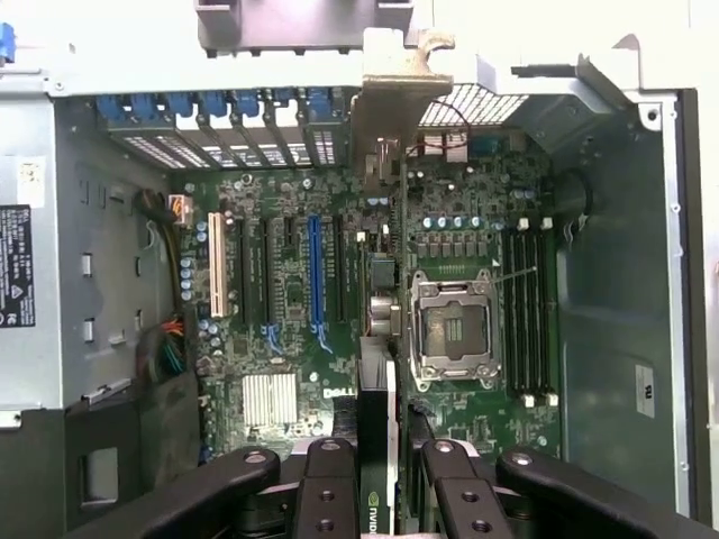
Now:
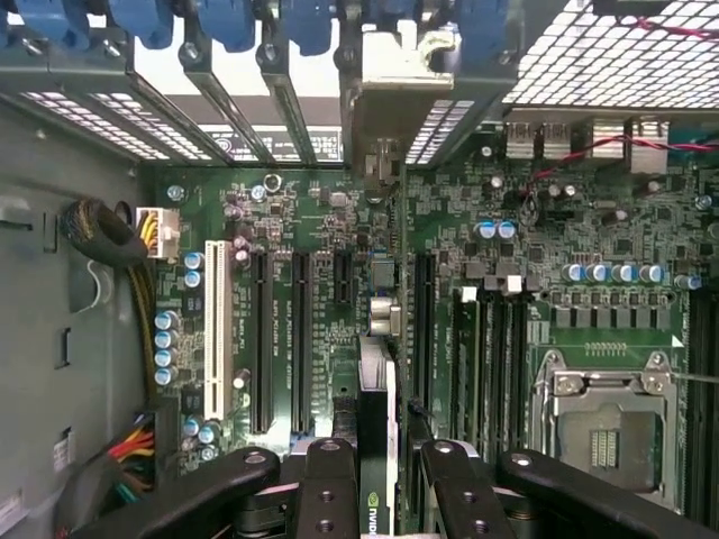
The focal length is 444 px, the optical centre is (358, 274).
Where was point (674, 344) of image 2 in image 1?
[493, 264]
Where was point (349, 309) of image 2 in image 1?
[295, 250]
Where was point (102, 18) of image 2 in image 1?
[162, 106]
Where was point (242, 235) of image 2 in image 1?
[229, 210]
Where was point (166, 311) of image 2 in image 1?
[187, 257]
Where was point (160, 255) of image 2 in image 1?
[183, 222]
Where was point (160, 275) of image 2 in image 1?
[182, 236]
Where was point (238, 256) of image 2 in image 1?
[228, 222]
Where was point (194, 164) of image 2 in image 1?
[200, 170]
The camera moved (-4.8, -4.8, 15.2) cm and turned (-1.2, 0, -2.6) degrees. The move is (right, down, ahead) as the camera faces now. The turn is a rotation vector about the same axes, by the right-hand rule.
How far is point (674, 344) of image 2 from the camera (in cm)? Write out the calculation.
Same point in image 1: (493, 264)
Lens distortion: small
Corrected for the turn = (493, 264) rotated by (1.2, 0, 2.6) degrees = (494, 261)
Disparity in x = 494 - 674 = -180 px
Pixels from centre = 494 - 358 = 136 px
Depth = (focal length * move right - pixels from centre * move ahead) / disparity = (444 * (-4.8) - 136 * 15.2) / (-180) = (-2131.2 - 2067.2) / (-180) = -4198.4 / (-180) = 23.3 cm
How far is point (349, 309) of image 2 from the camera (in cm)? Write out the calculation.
Same point in image 1: (295, 250)
Lens distortion: small
Corrected for the turn = (295, 250) rotated by (1.2, 0, 2.6) degrees = (296, 238)
Disparity in y = 238 - 309 = -71 px
Pixels from centre = 238 - 274 = -36 px
Depth = (focal length * move down - pixels from centre * move ahead) / disparity = (444 * (-4.8) - (-36) * 15.2) / (-71) = (-2131.2 - (-547.2)) / (-71) = -1584 / (-71) = 22.3 cm
